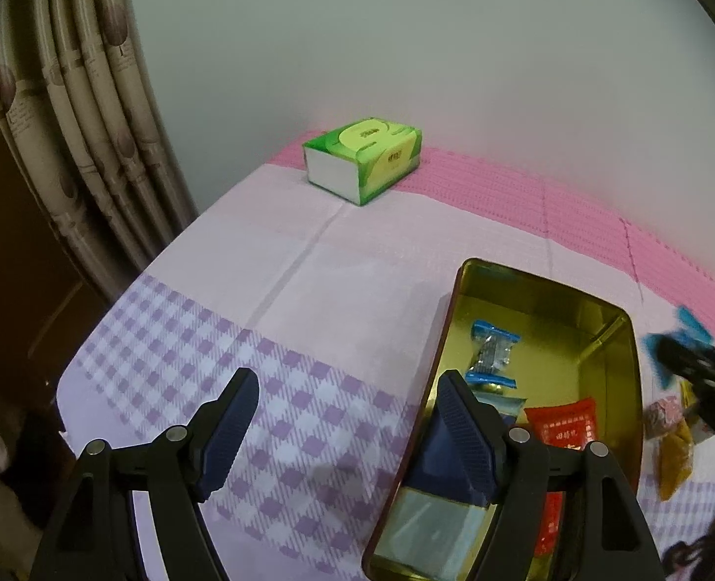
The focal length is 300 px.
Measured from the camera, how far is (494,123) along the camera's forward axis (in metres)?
0.372

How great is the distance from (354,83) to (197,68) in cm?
40.3

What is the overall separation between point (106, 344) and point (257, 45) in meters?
0.554

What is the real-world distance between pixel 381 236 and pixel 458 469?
238 mm

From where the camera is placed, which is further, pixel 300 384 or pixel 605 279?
pixel 605 279

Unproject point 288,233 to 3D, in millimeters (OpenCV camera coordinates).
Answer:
(-76, -63, 323)

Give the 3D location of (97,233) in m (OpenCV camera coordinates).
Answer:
(-0.733, -0.164, 0.612)

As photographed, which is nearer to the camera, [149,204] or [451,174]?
[451,174]

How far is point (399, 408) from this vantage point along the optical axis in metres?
0.204

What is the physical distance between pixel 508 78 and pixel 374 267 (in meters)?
0.341

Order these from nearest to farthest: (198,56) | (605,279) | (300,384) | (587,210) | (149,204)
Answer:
(300,384) → (605,279) → (587,210) → (198,56) → (149,204)

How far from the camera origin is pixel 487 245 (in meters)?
0.310

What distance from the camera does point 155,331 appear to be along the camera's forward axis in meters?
0.245

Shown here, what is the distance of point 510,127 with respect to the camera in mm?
363

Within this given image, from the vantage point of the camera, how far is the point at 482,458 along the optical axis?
0.068 m

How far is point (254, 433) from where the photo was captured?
0.624 feet

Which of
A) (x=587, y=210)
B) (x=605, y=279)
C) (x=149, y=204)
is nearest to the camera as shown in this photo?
(x=605, y=279)

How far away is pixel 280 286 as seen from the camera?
0.907 feet

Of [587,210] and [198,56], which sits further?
[198,56]

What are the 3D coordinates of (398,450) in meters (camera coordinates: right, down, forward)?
(0.029, 0.109, 0.185)

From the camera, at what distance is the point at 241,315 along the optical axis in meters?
0.257

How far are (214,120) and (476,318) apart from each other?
0.708 meters

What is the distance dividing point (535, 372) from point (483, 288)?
0.087m
